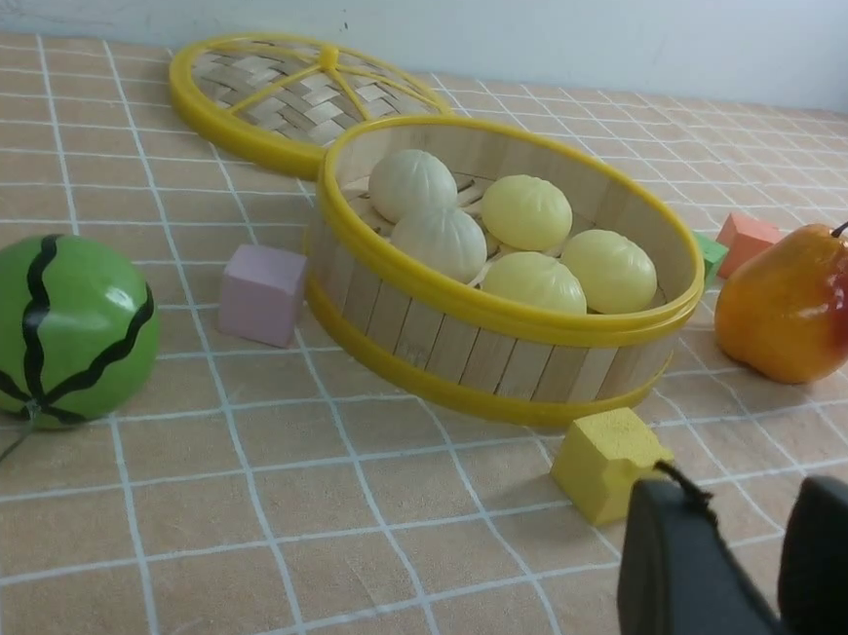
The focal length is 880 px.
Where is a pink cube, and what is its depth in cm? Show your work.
Location: (265, 272)
Edge pixels: (252, 340), (270, 247)
Apparent size = √((270 - 252)² + (340 - 247)²) = 95 px
Real size ≈ 4.7 cm
Distance from the camera = focal length × real size / apparent size = 880 × 4.7 / 95 = 43.5 cm
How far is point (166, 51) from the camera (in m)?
0.707
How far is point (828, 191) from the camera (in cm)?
84.2
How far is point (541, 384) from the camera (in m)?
0.425
